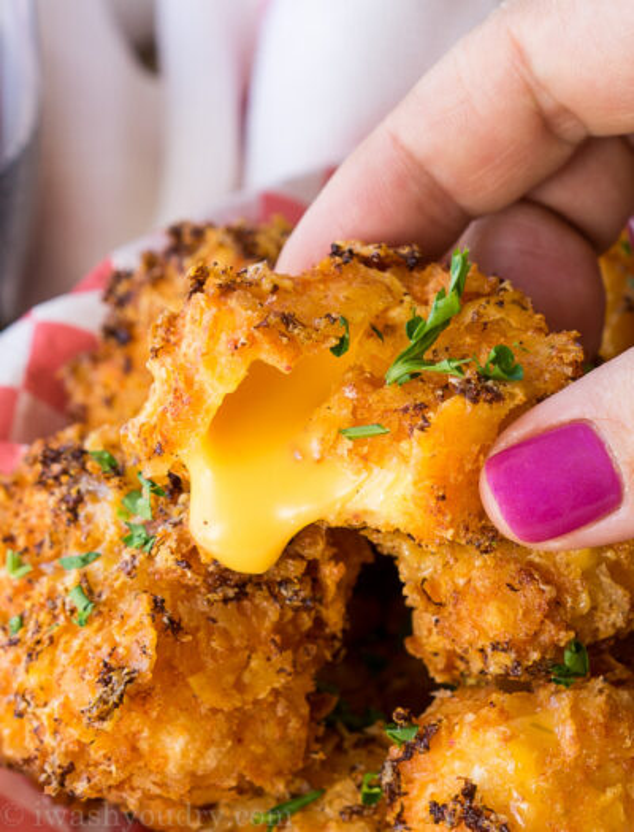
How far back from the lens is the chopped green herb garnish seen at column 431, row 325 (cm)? Somewhere near 15.7 centimetres.
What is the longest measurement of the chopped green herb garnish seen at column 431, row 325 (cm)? I'd put the chopped green herb garnish seen at column 431, row 325 at 1.6 centimetres.
